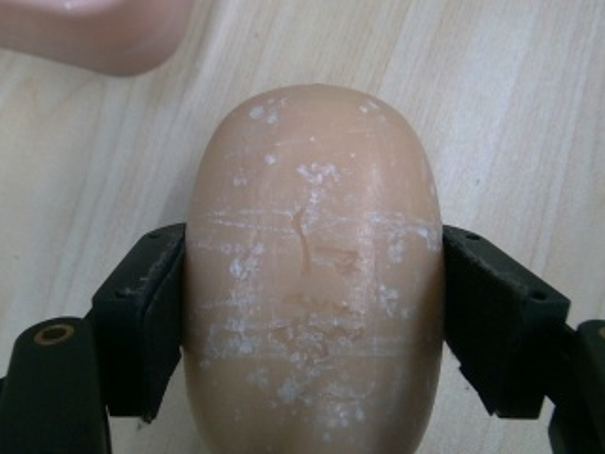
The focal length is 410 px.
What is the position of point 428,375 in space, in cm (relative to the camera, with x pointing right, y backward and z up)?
(2.4, -8.0, -2.8)

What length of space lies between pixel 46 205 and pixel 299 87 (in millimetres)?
92

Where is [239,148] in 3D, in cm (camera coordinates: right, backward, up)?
(-1.3, -8.2, 1.6)

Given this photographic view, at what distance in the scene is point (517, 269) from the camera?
0.255 feet

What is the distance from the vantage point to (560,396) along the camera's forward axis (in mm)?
69

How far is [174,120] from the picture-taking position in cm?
13.1

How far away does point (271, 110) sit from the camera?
3.29 inches

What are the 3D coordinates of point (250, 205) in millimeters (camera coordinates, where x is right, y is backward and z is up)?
(-10, -77, 4)

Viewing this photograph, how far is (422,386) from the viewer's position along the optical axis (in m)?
0.079

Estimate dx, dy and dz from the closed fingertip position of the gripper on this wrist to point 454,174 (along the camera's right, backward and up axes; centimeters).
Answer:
(4.8, -2.2, 2.4)

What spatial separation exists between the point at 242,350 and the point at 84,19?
9.2 centimetres

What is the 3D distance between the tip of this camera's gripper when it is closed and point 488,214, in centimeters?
6.3

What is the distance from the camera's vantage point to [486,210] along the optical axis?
13.6 centimetres

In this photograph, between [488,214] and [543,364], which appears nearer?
[543,364]

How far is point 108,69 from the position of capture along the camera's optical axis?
126mm

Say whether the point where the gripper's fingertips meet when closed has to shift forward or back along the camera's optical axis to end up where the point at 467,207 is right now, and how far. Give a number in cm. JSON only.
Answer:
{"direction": "forward", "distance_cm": 2.2}

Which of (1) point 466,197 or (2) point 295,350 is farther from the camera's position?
(1) point 466,197

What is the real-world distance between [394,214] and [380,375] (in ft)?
0.095

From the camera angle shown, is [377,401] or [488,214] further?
[488,214]

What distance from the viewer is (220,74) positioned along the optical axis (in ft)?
0.436

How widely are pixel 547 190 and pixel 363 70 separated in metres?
0.071

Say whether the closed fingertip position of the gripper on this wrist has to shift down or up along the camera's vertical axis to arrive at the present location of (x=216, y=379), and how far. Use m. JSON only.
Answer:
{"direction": "down", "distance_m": 0.020}

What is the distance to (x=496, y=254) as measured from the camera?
8.4cm

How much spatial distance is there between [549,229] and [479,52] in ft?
0.205

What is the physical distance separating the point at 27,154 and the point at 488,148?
0.150 meters
